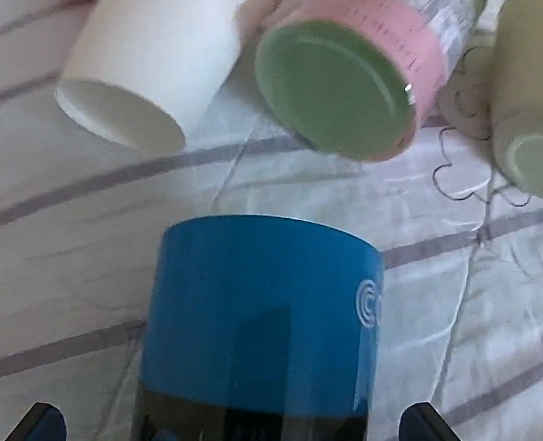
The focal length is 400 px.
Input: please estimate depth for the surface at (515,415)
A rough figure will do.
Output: 5 inches
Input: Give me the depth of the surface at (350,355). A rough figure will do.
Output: 3 inches
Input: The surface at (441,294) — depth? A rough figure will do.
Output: 6 inches
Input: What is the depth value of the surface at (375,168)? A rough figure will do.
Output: 7 inches
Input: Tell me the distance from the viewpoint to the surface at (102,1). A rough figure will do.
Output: 5 inches
